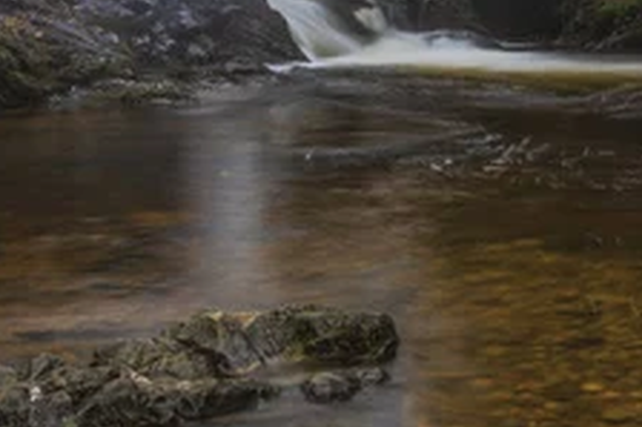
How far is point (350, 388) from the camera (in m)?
4.021
